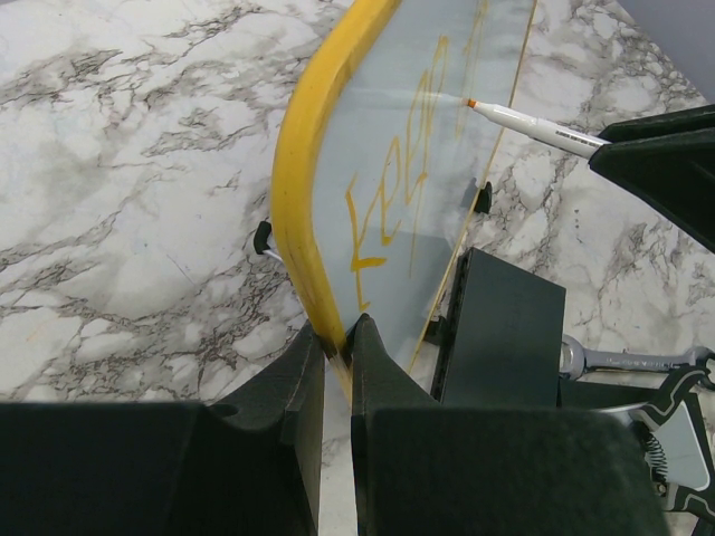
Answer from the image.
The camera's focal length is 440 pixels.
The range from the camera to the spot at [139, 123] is 34.2 centimeters.
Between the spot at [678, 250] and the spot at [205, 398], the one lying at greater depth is the spot at [678, 250].
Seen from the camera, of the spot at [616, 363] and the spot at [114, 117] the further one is the spot at [616, 363].
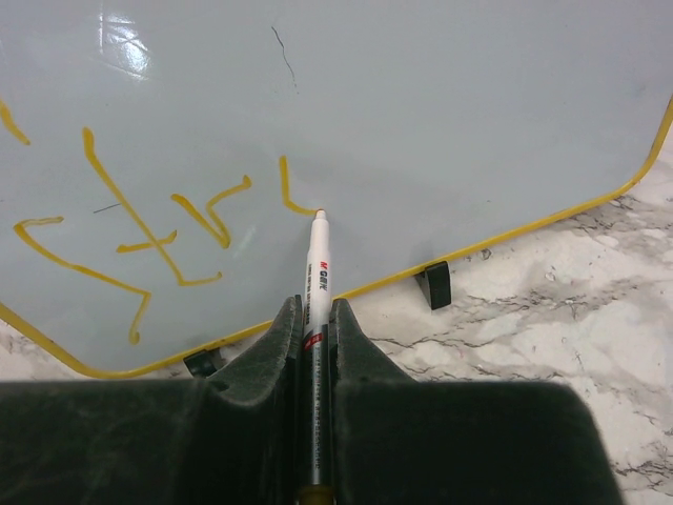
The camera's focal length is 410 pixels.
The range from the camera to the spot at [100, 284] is 18.9 centimeters.
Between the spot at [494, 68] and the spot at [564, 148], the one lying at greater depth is the spot at [564, 148].
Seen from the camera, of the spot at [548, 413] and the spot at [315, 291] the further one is the spot at [315, 291].
